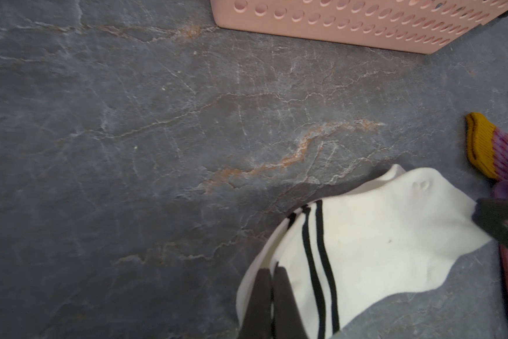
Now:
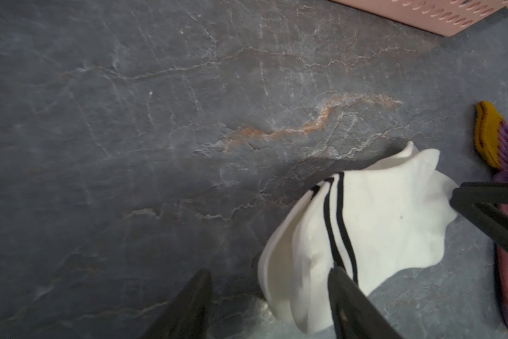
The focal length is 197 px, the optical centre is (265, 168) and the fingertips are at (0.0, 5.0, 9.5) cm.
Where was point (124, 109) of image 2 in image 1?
[111, 165]
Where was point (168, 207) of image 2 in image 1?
[152, 252]
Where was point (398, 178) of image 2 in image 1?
[380, 201]
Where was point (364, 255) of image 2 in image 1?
[345, 280]
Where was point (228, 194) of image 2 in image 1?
[209, 233]
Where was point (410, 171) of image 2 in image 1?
[393, 194]
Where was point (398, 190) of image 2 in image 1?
[382, 213]
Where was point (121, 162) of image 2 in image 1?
[109, 213]
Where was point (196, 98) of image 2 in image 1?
[177, 147]
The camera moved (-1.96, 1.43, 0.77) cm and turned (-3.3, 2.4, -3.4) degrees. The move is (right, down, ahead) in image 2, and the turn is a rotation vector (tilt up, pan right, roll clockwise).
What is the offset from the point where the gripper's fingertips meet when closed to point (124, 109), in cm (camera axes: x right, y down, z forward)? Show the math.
Match in image 1: (111, 165)
Lens distortion: small, but non-square pixels can throw off triangulation
Depth by eye ≈ 9.7 cm
Right of the camera ≈ -7.0 cm
Down from the camera ≈ -2.7 cm
Offset = (right, down, depth) - fingertips = (-7.0, -2.7, 9.7) - (0.0, 5.0, 9.5) = (-7.0, -7.7, 0.2) cm
Between the fingers? no
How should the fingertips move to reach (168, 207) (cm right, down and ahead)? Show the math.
Match in image 1: (152, 252)
Lens distortion: small
Without the rotation = (152, 252) rotated by (3.3, -2.4, 3.4) degrees = (139, 234)
Parallax in x = 139 - 168 = -29 px
Pixels from centre = 139 - 265 = -126 px
Depth = (focal length × move right - pixels from centre × move ahead) / parallax = (197 × (-1.96) - (-126) × 0.77) / (-29) = (-386.12 - (-97.02)) / (-29) = -289.1 / (-29) = 10.0 cm
Right of the camera ≈ -4.9 cm
Down from the camera ≈ 1.8 cm
Offset = (right, down, depth) - fingertips = (-4.9, 1.8, 10.0) - (0.0, 5.0, 9.5) = (-4.9, -3.2, 0.5) cm
Between the fingers? no
